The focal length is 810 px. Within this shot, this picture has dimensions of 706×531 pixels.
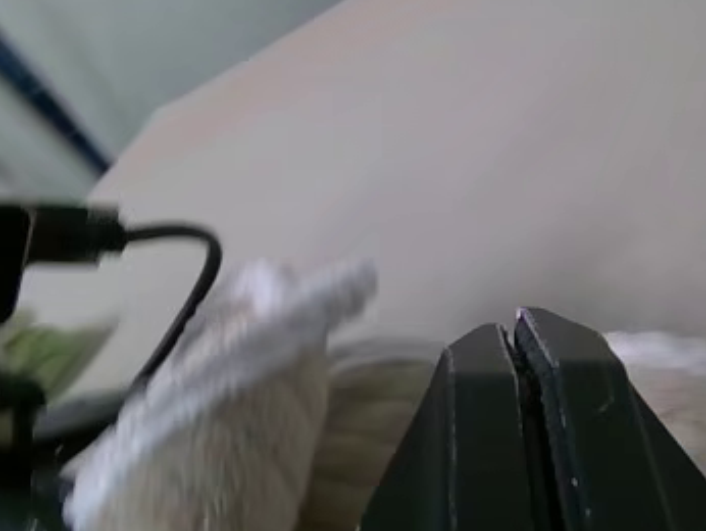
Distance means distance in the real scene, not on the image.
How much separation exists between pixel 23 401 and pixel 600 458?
0.175 metres

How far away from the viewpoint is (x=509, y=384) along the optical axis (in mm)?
74

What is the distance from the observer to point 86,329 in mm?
587

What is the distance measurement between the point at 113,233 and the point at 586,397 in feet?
0.610

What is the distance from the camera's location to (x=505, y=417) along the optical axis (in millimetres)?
70

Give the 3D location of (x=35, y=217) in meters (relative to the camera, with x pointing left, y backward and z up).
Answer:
(0.080, -0.214, 0.012)

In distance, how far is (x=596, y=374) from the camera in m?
0.073

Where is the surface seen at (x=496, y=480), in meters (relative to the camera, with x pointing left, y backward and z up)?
(-0.012, -0.063, -0.017)

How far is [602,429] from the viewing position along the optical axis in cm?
6.7

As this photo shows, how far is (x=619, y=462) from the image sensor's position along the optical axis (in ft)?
0.211

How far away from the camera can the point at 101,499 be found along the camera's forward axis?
14.0 cm

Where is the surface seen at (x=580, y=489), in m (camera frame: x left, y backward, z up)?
(-0.018, -0.062, -0.018)

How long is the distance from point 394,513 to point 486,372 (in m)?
0.018

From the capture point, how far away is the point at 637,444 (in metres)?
0.066

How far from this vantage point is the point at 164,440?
14.1 cm
